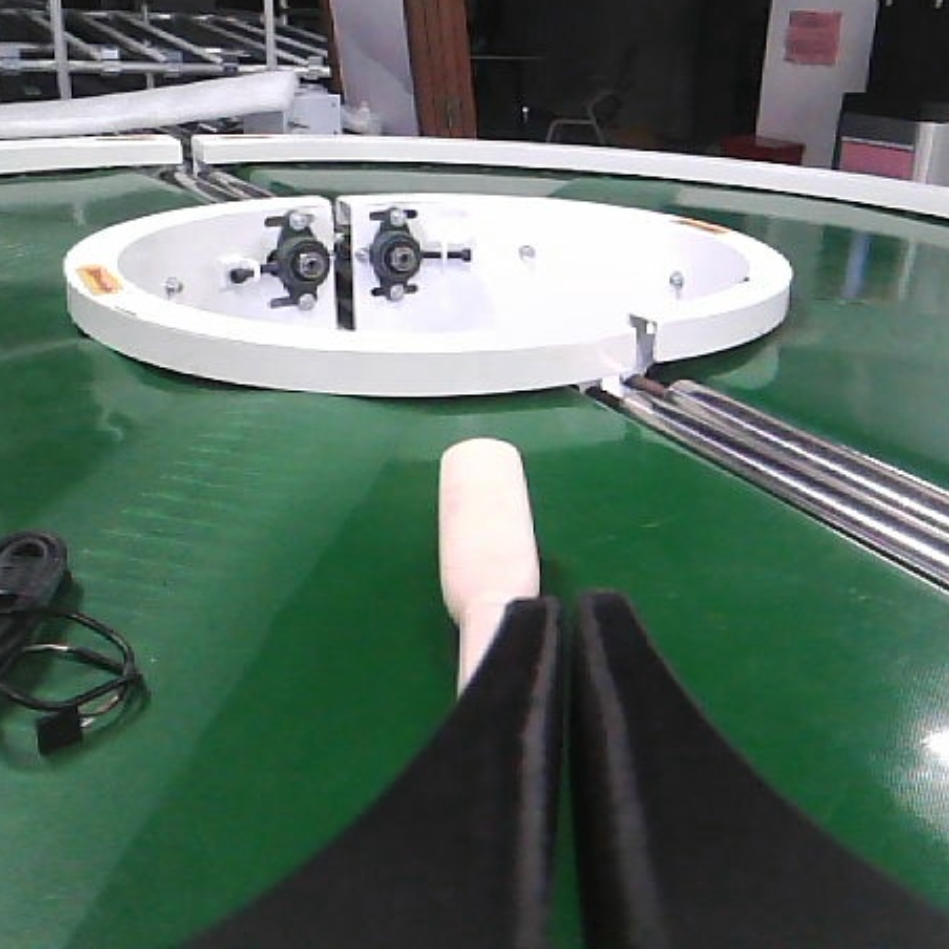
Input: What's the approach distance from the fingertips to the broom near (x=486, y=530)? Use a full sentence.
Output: For the fingertips to be even with the broom near (x=486, y=530), the arm must advance 26.7 centimeters.
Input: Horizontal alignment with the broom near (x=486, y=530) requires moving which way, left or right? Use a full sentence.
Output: The lateral correction needed for the broom near (x=486, y=530) is to the left.
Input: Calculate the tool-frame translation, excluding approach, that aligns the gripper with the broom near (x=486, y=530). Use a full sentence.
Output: It's 2.9 centimeters left and 12.1 centimeters down in the gripper's frame.
